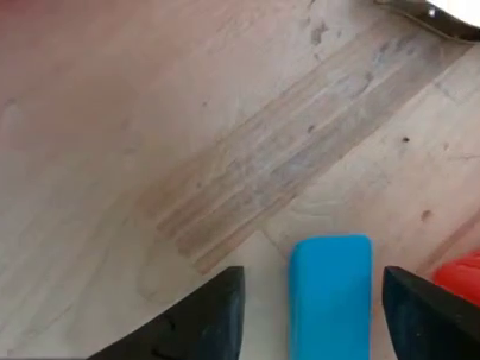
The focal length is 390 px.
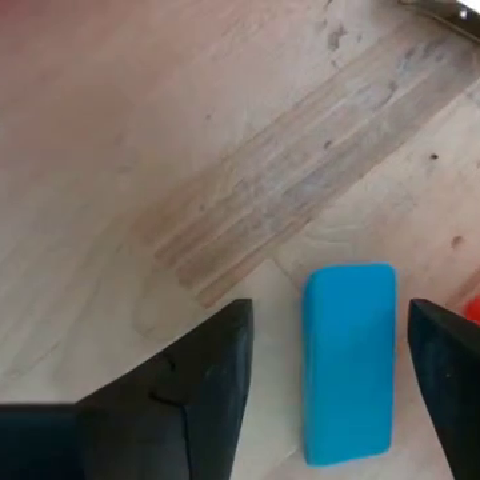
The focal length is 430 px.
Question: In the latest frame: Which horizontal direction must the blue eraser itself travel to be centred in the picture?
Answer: left

